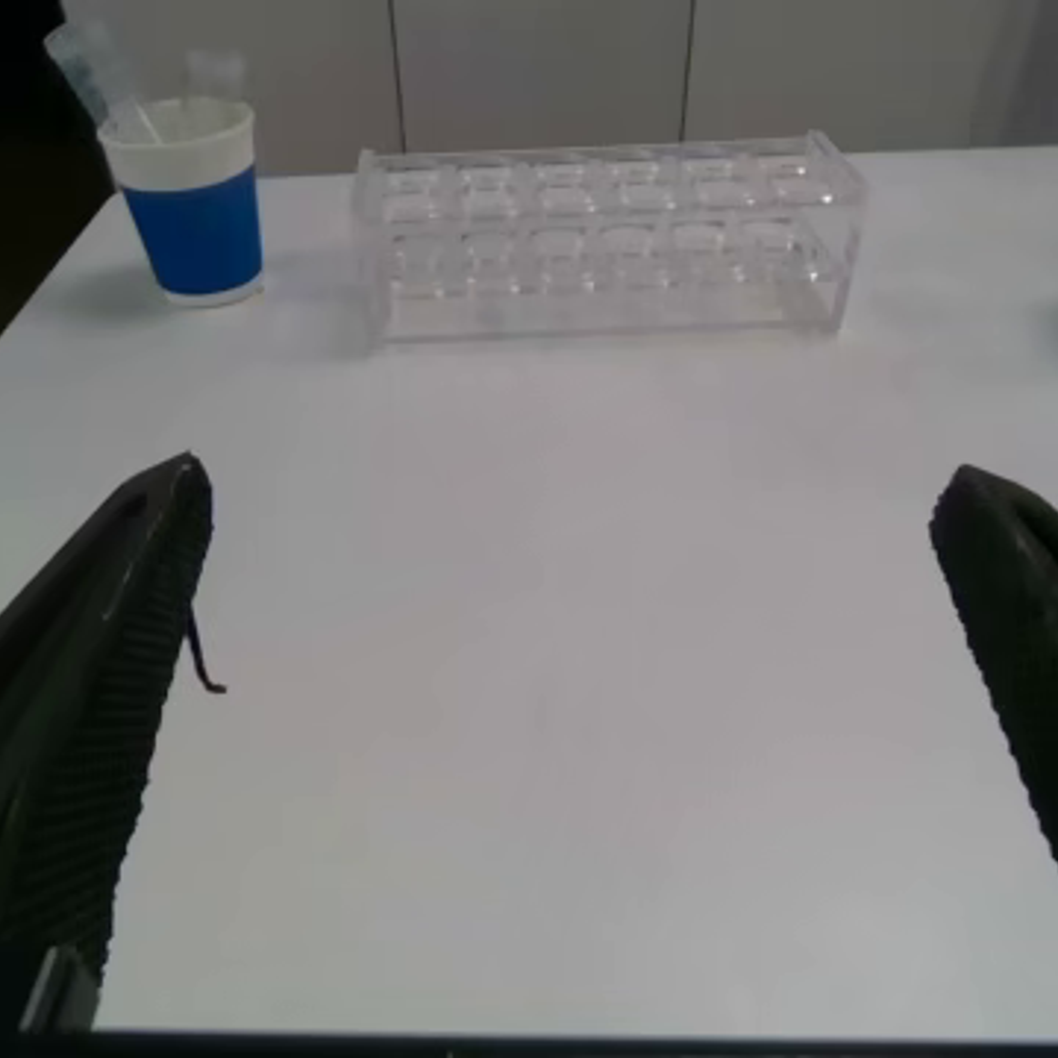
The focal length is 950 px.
the blue-and-white paper cup seen at (x=189, y=177) how wide
[1] 0.138 m [2] 0.064 m [3] 0.094 m
[2] 0.064 m
Estimate the actual length of the blue-and-white paper cup seen at (x=189, y=177).
[1] 0.422 m [2] 0.105 m [3] 0.167 m [4] 0.266 m
[2] 0.105 m
From the camera, how far is the blue-and-white paper cup seen at (x=189, y=177)?
[1] 0.295 m [2] 0.186 m [3] 0.469 m
[3] 0.469 m
